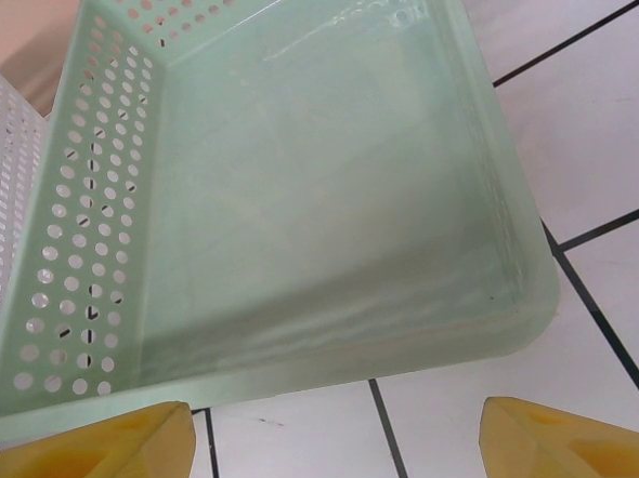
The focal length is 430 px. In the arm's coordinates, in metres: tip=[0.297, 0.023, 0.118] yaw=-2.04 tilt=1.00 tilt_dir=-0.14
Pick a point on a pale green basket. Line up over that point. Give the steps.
Pale green basket: pixel (282, 204)
Spot straight below the gripper: (453, 443)
Gap right in the image ≈ -0.084 m
Gap up in the image ≈ 0.141 m
Image right, in the arm's axes = (cos(yaw), sin(yaw)) = (cos(-2.04), sin(-2.04)) = (-0.452, -0.892)
Image up, in the arm's axes = (-sin(yaw), cos(yaw)) = (0.892, -0.452)
Move = gap right × image right + gap up × image up = -0.084 × (-0.452, -0.892) + 0.141 × (0.892, -0.452) = (0.164, 0.011) m
New position = tip + move = (0.297, 0.023) + (0.164, 0.011) = (0.461, 0.034) m
Distance to move = √(0.164² + 0.011²) = 0.164 m
Lined up before the move (within 0.02 m)? 0.164 ≥ 0.02, so no
